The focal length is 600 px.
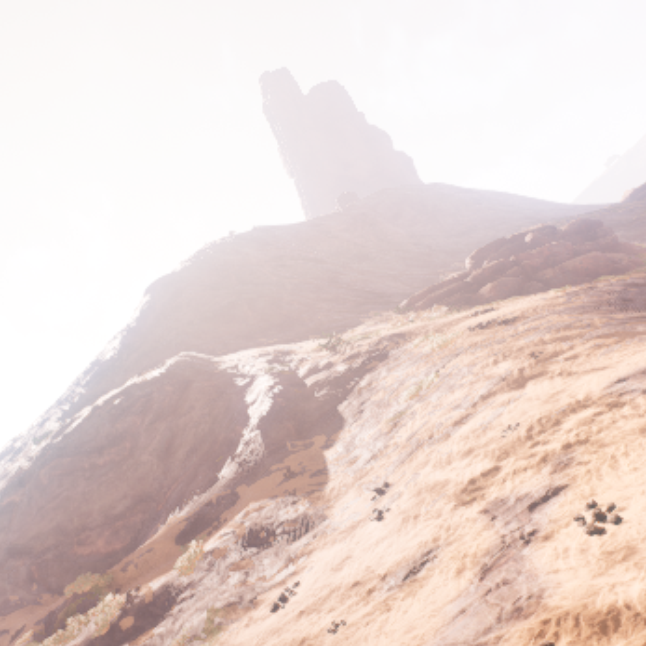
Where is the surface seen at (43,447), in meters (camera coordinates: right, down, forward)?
(-13.66, 6.15, 28.11)

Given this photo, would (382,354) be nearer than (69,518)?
Yes

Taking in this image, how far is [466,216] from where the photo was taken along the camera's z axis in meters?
73.8

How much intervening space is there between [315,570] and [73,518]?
1541 centimetres

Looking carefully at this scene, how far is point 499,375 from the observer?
15520 mm

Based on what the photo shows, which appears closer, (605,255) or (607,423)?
(607,423)

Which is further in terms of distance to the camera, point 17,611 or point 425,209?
point 425,209

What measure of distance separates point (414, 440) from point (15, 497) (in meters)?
19.8

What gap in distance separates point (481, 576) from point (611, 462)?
9.28 feet

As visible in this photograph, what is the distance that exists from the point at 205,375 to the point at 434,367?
1270 centimetres

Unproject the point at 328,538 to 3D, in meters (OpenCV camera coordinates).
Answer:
(0.10, 5.13, 13.82)

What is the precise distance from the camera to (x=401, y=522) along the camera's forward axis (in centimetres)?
1201

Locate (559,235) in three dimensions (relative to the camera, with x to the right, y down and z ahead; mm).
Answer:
(13924, -5050, 36420)

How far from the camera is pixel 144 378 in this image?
2878 centimetres

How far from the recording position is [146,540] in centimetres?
2135

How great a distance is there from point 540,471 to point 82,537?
19729 millimetres

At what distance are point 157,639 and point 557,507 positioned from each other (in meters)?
10.4

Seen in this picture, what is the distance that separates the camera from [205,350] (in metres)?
34.6

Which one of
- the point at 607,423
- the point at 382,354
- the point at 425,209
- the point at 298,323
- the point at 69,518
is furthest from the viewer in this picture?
the point at 425,209

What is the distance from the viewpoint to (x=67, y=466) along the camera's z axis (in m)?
25.9

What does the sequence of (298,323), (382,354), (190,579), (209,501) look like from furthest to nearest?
(298,323) → (382,354) → (209,501) → (190,579)

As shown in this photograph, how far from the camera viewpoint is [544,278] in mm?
29542

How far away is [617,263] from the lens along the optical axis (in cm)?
3072
